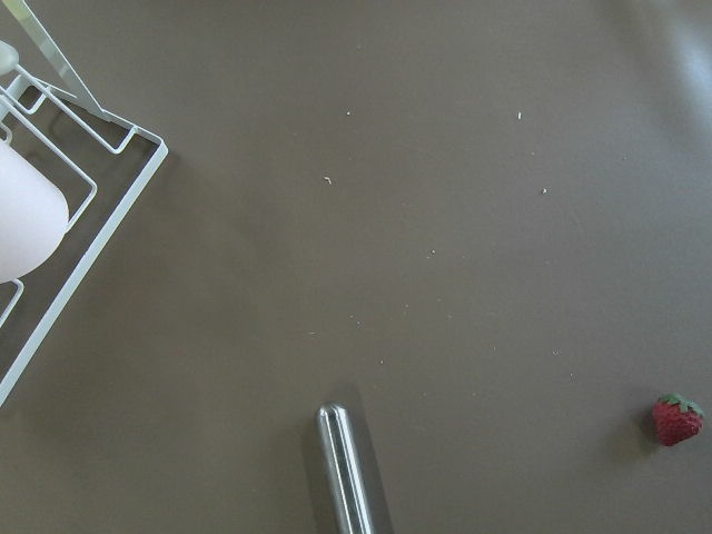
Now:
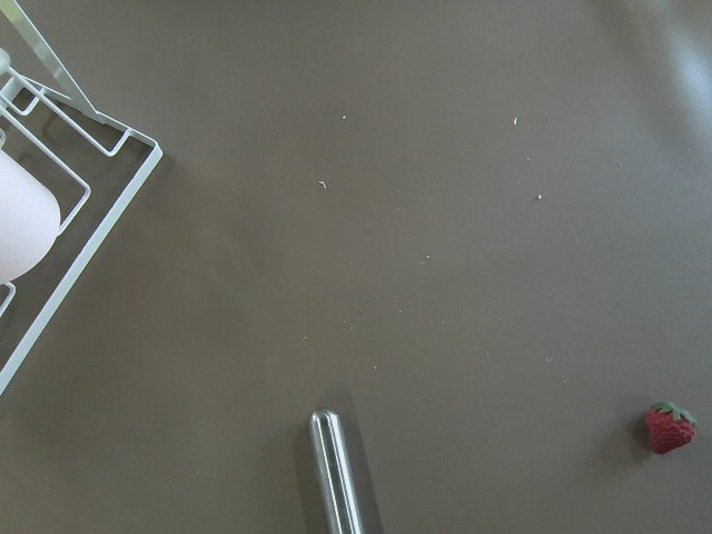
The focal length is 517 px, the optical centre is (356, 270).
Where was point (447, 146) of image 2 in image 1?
[452, 141]
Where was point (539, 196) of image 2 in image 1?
[544, 190]
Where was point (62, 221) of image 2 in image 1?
[70, 219]
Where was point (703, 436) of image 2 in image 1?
[710, 428]
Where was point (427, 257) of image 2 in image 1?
[433, 252]
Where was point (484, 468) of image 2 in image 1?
[492, 461]
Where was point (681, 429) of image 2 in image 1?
[688, 421]
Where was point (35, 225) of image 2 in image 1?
[42, 222]
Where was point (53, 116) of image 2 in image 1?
[60, 114]
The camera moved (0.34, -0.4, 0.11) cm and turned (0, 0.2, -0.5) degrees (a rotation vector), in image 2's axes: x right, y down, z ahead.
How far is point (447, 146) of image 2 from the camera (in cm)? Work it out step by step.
In image 1: (452, 141)
Lens distortion: small
With the camera's turn undone = (452, 141) rotated by (0, -0.2, 0.5) degrees = (451, 142)
Disparity in x = 451 - 447 = 4 px, too small to triangulate
Depth ≈ 43.2 cm
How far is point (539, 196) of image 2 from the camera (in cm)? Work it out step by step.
In image 1: (544, 190)
Lens distortion: small
With the camera's turn undone = (544, 190) rotated by (0, -0.2, 0.5) degrees = (543, 192)
Disparity in x = 543 - 539 = 4 px, too small to triangulate
Depth ≈ 42.6 cm
